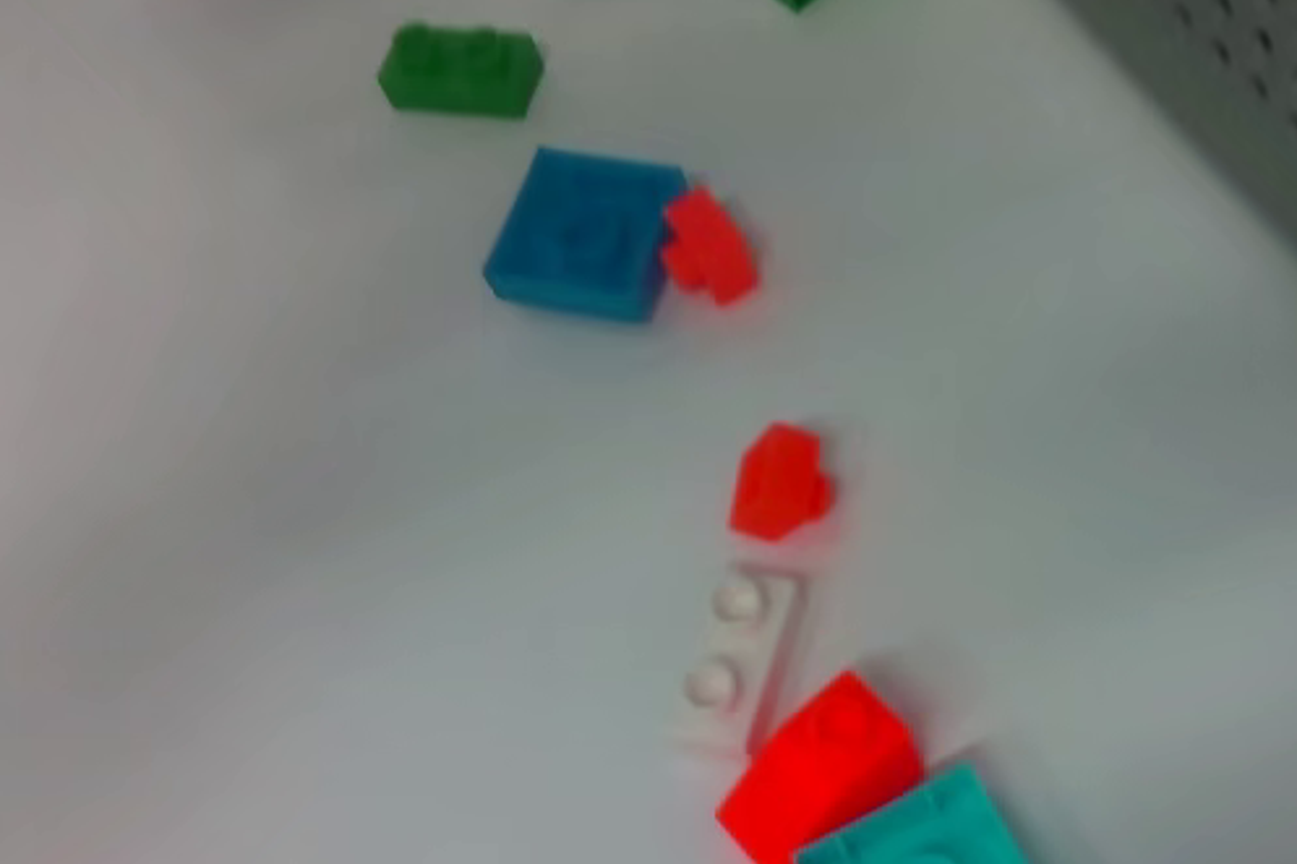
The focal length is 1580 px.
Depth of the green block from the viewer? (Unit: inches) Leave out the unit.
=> 13
